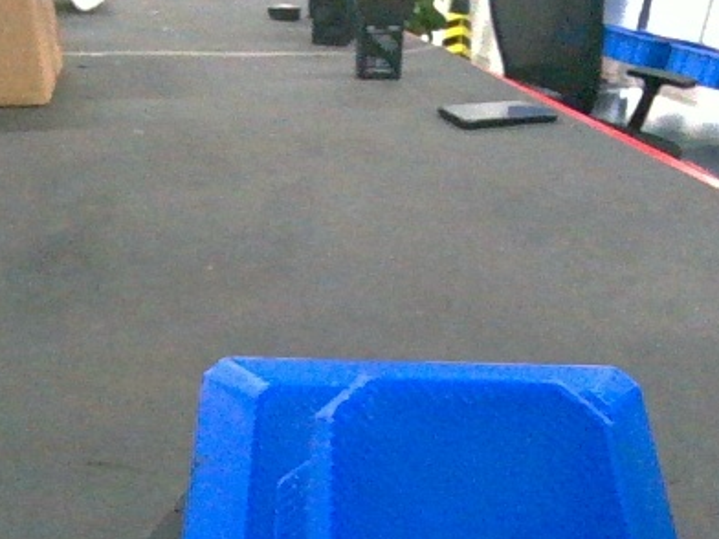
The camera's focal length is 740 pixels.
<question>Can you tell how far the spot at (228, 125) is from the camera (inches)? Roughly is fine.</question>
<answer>Approx. 40 in</answer>
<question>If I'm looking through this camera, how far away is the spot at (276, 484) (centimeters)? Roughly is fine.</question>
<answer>Approx. 7 cm</answer>
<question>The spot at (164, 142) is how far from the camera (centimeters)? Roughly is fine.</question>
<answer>Approx. 93 cm</answer>
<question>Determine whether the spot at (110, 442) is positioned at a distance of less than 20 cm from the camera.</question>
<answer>No</answer>
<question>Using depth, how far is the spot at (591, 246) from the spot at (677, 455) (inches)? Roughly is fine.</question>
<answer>Approx. 12 in</answer>
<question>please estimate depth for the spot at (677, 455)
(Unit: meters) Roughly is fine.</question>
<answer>Approx. 0.44 m</answer>
